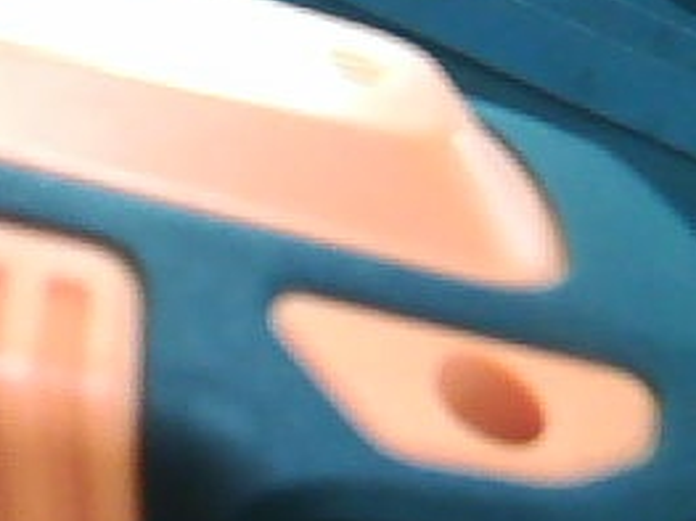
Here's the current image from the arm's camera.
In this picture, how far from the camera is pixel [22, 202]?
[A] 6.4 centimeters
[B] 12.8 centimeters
A
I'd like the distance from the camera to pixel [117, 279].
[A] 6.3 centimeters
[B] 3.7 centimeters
A
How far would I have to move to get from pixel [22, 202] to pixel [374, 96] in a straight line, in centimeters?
2.6 centimeters
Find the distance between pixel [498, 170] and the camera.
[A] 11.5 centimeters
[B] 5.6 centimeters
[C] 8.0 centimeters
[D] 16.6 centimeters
C
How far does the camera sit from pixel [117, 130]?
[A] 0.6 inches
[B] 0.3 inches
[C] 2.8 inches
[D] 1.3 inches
C
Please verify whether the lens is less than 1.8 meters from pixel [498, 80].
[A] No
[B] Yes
B
